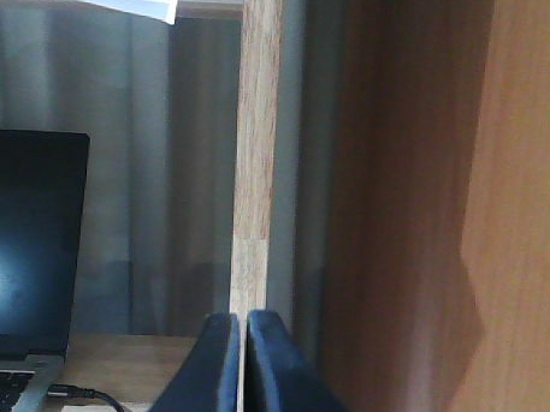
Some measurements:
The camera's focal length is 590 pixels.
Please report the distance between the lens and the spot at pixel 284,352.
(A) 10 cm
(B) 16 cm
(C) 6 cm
(A) 10 cm
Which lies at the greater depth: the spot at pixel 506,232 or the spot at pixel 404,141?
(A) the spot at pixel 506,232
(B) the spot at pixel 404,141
(B) the spot at pixel 404,141
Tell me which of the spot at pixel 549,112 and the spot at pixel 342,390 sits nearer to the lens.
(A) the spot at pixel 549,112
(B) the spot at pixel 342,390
(A) the spot at pixel 549,112
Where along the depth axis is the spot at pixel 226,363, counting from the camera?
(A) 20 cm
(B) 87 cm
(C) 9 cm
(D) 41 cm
(C) 9 cm
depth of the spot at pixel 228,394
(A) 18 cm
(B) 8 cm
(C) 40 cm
(B) 8 cm
